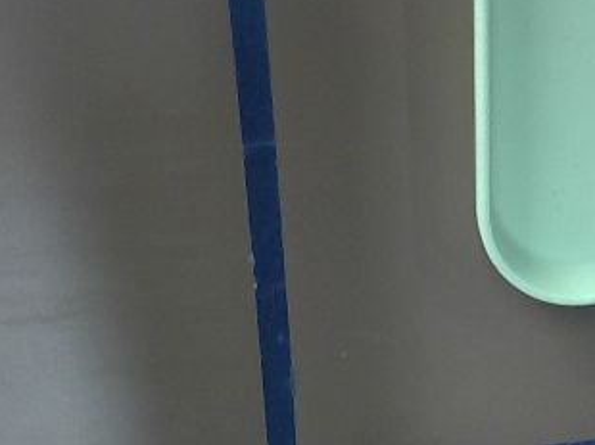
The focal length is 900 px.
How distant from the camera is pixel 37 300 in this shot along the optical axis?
0.275m

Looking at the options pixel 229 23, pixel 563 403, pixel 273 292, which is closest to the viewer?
pixel 229 23

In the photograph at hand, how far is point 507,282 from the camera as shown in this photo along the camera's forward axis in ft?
0.936

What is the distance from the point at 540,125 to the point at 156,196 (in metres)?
0.116

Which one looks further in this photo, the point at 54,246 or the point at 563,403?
the point at 563,403

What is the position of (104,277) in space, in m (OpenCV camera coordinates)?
(-0.058, 0.017, 0.275)

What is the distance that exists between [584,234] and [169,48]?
0.138 m

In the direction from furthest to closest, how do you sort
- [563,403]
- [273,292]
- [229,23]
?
[563,403] → [273,292] → [229,23]

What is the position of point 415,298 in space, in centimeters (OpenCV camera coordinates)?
(3.8, 2.4, 28.5)

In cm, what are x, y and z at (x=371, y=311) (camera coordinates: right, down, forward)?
(2.4, 2.9, 28.5)

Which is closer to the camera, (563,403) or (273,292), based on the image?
(273,292)

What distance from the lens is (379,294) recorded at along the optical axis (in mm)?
283

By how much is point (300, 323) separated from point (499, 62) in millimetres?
100

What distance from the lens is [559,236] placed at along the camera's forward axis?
0.917ft

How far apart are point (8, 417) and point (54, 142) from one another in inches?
3.60

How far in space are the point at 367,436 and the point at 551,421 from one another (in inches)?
2.55

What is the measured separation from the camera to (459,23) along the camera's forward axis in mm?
258

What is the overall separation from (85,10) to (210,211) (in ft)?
0.214

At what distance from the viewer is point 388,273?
28.1 centimetres

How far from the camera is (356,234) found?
27.6 centimetres

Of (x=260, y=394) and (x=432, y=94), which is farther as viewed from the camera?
(x=260, y=394)

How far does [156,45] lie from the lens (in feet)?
0.834

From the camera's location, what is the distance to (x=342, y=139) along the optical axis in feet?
0.873
